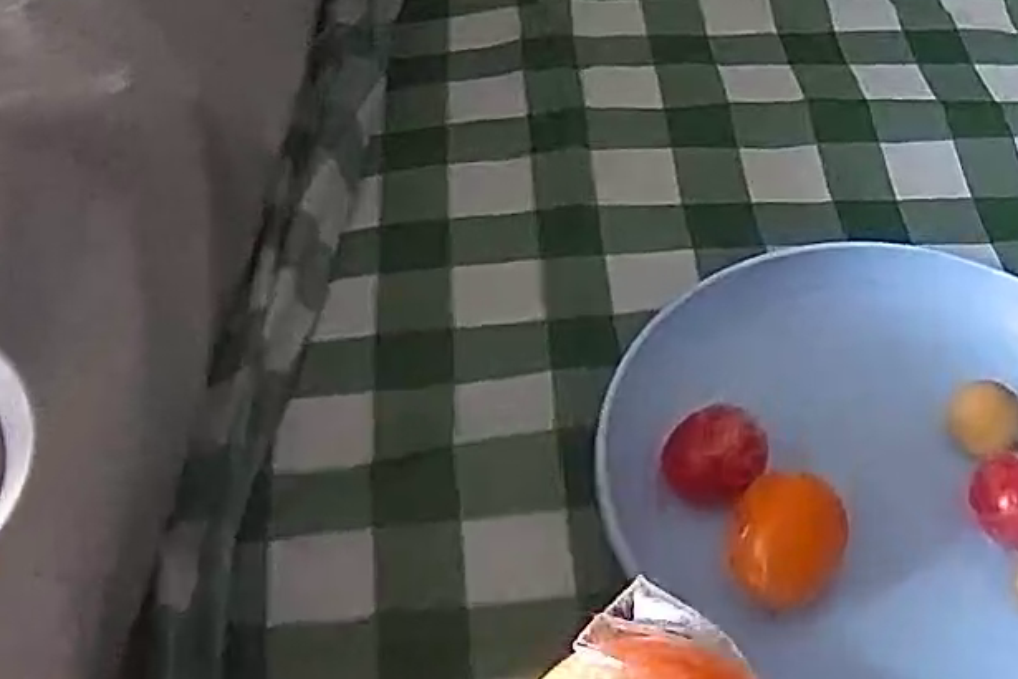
Going from the orange fruit located at <790, 522> to the blue plate located at <845, 341>, what are the camera-frame left/right, up/down and forward/back distances? Give it in inches. Count right and up and forward as positive.
+1.1, +2.5, +2.7
Suppose the fingers open to 3 inches. Is the orange fruit located at <790, 522> narrow enough to slip between them? (Y/N)
Y.
If the camera stays put, does the red tomato located at <715, 447> need to go right or left to end up horizontally centred?
left
In this photo, which way must the red tomato located at <715, 447> travel vertically to reach the blue plate located at <845, 341>: up or down?
up
